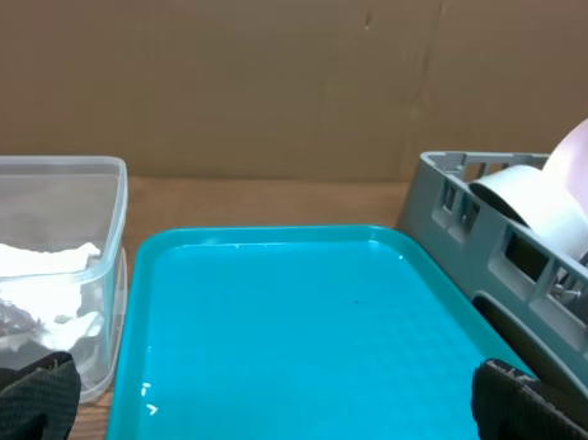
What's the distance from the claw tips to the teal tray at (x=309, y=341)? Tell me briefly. approx 24.6cm
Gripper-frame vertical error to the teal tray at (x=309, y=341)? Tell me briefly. You'd move 15.6cm down.
